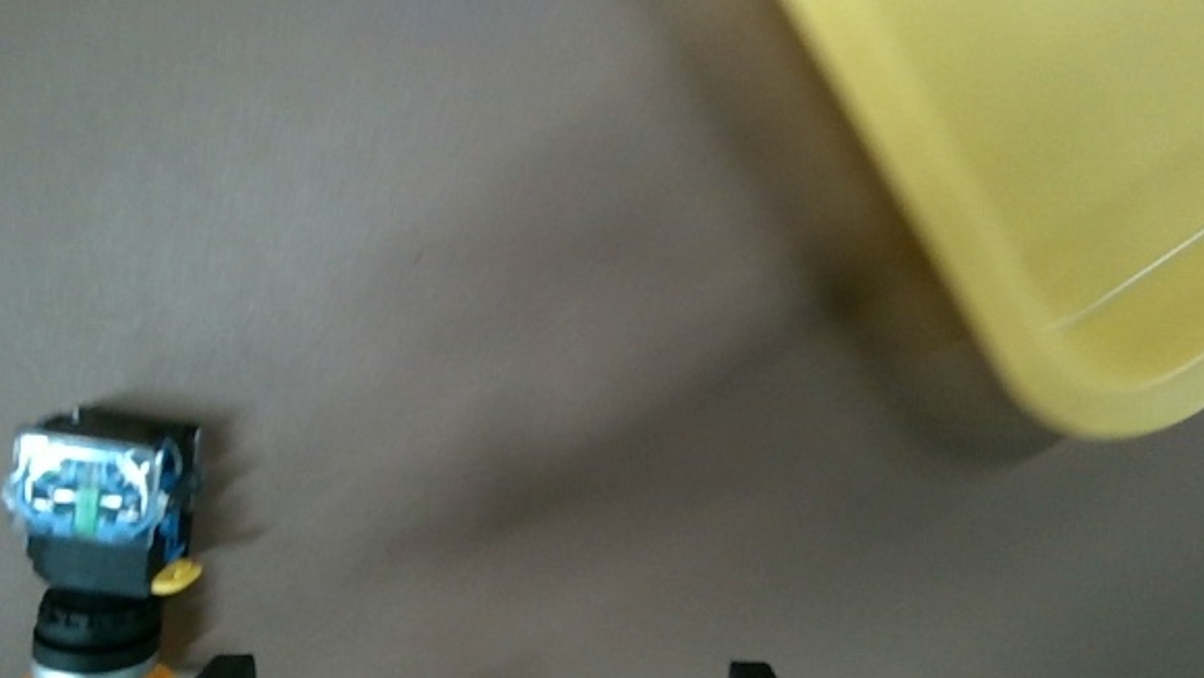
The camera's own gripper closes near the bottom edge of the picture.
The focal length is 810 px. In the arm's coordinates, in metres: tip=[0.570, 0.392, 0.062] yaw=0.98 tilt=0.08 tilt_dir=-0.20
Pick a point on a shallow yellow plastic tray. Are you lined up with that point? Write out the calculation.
Shallow yellow plastic tray: pixel (1010, 34)
Spot straight below the gripper: (505, 553)
Error right in the picture ≈ 0.131 m
Error up in the picture ≈ 0.138 m
Picture right, in the arm's axes = (cos(yaw), sin(yaw)) = (cos(0.98), sin(0.98)) = (0.557, 0.830)
Picture up, in the arm's axes = (-sin(yaw), cos(yaw)) = (-0.830, 0.557)
Move = error right * picture right + error up * picture up = 0.131 * (0.557, 0.830) + 0.138 * (-0.830, 0.557) = (-0.042, 0.186) m
New position = tip + move = (0.570, 0.392) + (-0.042, 0.186) = (0.528, 0.578) m
Length of the move = sqrt((-0.042)^2 + 0.186^2) = 0.191 m
Lined up (within 0.02 m)? 0.191 >= 0.02, so no
